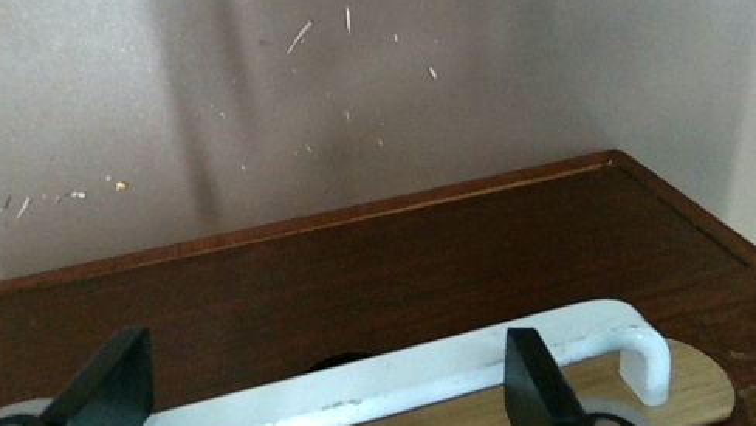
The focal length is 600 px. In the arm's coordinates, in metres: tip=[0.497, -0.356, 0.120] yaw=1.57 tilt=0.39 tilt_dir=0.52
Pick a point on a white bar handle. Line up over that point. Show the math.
White bar handle: pixel (391, 391)
Where the gripper would land: (326, 353)
Error right in the image ≈ 0.014 m
Error up in the image ≈ 0.000 m
Image right, in the arm's axes = (cos(yaw), sin(yaw)) = (cos(1.57), sin(1.57)) = (0.001, 1.000)
Image up, in the arm's axes = (-sin(yaw), cos(yaw)) = (-1.000, 0.001)
Move = error right · image right + error up · image up = 0.014 · (0.001, 1.000) + 0.000 · (-1.000, 0.001) = (0.000, 0.014) m
Target = tip + move = (0.497, -0.356) + (0.000, 0.014) = (0.497, -0.342) m
Distance to move = √(0.000² + 0.014²) = 0.014 m
Lined up before moving (within 0.02 m)? 0.014 < 0.02, so yes
